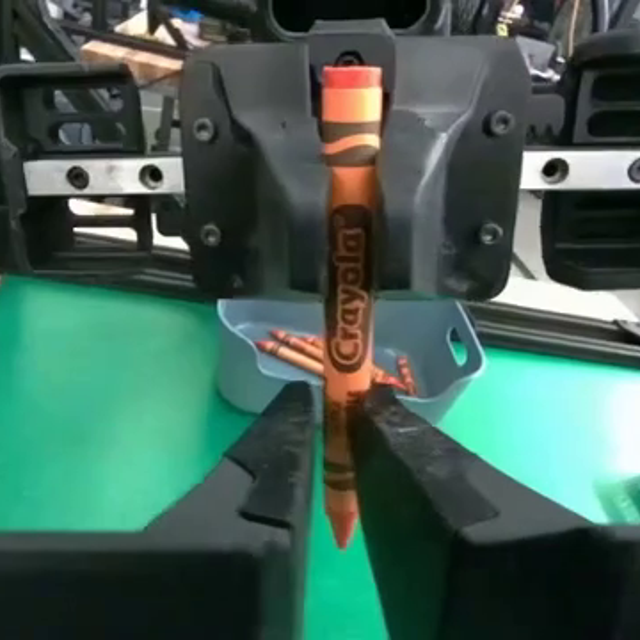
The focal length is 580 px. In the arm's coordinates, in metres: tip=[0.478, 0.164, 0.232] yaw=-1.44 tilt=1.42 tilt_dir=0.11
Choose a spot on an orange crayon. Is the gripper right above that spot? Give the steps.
Orange crayon: pixel (344, 267)
Where the gripper would land: (341, 414)
Offset right in the picture ~ -0.007 m
Offset up in the picture ~ 0.002 m
Picture right, in the arm's axes = (cos(yaw), sin(yaw)) = (cos(-1.44), sin(-1.44)) = (0.130, -0.991)
Picture up, in the arm's axes = (-sin(yaw), cos(yaw)) = (0.991, 0.130)
Move = offset right * picture right + offset up * picture up = -0.007 * (0.130, -0.991) + 0.002 * (0.991, 0.130) = (0.001, 0.007) m
Goal = tip + move = (0.478, 0.164) + (0.001, 0.007) = (0.479, 0.171) m
Distance to move = sqrt(0.001**2 + 0.007**2) = 0.007 m
Lined up (within 0.02 m)? 0.007 < 0.02, so yes
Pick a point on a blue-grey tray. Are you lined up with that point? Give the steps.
Blue-grey tray: pixel (255, 377)
Where the gripper would land: (341, 414)
Offset right in the picture ~ -0.001 m
Offset up in the picture ~ 0.250 m
Picture right, in the arm's axes = (cos(yaw), sin(yaw)) = (cos(-1.44), sin(-1.44)) = (0.130, -0.991)
Picture up, in the arm's axes = (-sin(yaw), cos(yaw)) = (0.991, 0.130)
Move = offset right * picture right + offset up * picture up = -0.001 * (0.130, -0.991) + 0.250 * (0.991, 0.130) = (0.248, 0.033) m
Goal = tip + move = (0.478, 0.164) + (0.248, 0.033) = (0.726, 0.197) m
Distance to move = sqrt(0.248**2 + 0.033**2) = 0.250 m
Lined up (within 0.02 m)? 0.250 >= 0.02, so no
